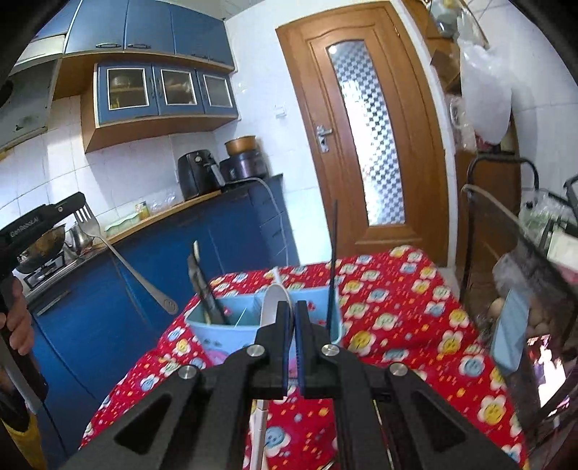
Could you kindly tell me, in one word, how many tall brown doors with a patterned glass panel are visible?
One

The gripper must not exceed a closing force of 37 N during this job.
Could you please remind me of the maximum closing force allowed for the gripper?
37 N

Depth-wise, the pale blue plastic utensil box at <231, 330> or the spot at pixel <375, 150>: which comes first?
Between the pale blue plastic utensil box at <231, 330> and the spot at pixel <375, 150>, the one that comes first in depth is the pale blue plastic utensil box at <231, 330>.

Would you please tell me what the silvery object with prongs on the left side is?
A fork

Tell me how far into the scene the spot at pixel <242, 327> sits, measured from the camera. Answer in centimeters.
The depth of the spot at pixel <242, 327> is 22.3 centimeters.

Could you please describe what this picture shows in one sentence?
A kitchen with blue cabinets and a wooden door, where a pale blue container holding utensils stands on a table with a red floral cloth, with black gripper parts in the foreground.

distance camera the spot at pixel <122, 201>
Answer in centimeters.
The camera sees the spot at pixel <122, 201> at a depth of 98.8 centimeters.

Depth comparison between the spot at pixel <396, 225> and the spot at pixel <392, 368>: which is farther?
As for the spot at pixel <396, 225> and the spot at pixel <392, 368>, the farther away is the spot at pixel <396, 225>.

